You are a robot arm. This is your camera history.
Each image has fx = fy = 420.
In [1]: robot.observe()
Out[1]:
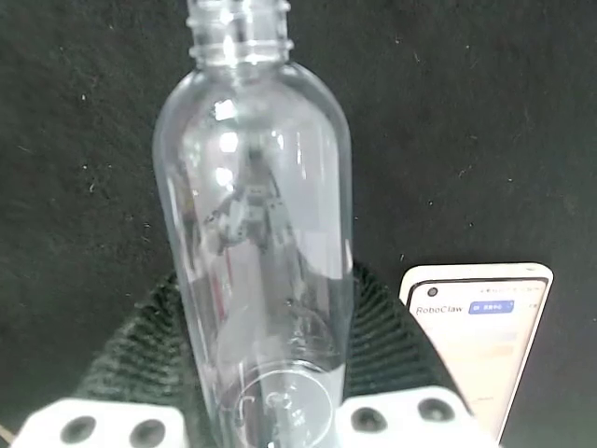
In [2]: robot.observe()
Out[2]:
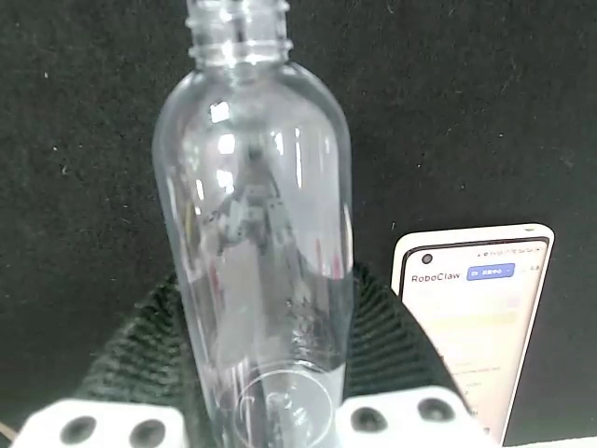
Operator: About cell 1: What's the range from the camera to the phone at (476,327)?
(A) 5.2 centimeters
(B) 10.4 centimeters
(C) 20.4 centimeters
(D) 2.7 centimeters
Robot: C
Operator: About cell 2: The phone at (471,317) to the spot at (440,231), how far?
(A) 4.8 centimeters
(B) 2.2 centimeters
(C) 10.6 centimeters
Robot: A
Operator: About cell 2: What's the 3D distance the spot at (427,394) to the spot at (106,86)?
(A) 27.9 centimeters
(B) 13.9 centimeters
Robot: B
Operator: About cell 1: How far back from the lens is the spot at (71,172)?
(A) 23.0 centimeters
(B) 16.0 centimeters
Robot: B
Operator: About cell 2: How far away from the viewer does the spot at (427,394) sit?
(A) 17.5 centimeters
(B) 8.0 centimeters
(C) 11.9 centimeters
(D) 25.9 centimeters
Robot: B
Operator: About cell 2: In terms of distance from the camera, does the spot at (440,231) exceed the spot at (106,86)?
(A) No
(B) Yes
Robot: B
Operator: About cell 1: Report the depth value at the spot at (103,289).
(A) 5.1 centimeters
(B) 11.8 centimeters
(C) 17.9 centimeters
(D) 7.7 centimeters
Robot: C
